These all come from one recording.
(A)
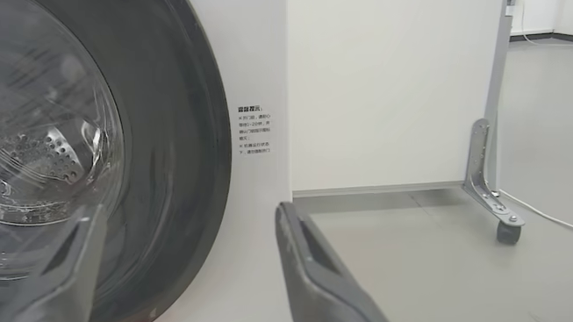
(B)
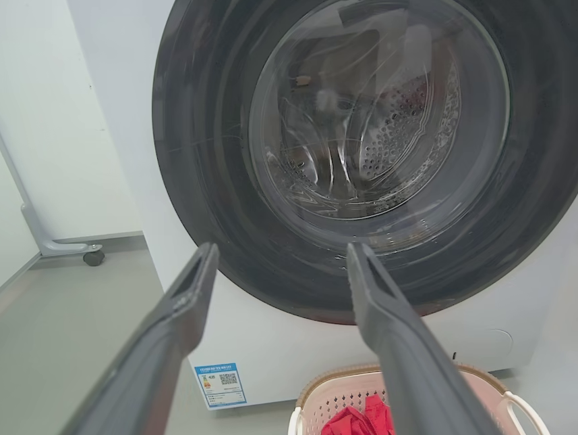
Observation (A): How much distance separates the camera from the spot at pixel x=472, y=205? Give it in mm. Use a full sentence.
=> The spot at pixel x=472, y=205 is at a depth of 1235 mm.
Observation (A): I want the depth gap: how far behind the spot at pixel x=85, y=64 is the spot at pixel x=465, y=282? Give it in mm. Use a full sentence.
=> The depth gap between the spot at pixel x=85, y=64 and the farther spot at pixel x=465, y=282 is 549 mm.
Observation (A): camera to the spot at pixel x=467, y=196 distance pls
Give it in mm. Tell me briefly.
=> The depth of the spot at pixel x=467, y=196 is 1285 mm.
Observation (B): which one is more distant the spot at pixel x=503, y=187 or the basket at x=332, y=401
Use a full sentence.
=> Of the two, the spot at pixel x=503, y=187 and the basket at x=332, y=401, the farther is the basket at x=332, y=401.
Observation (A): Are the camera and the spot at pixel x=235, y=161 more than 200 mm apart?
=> Yes
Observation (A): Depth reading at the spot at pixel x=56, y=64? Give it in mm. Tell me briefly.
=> The spot at pixel x=56, y=64 sits 379 mm from the camera.
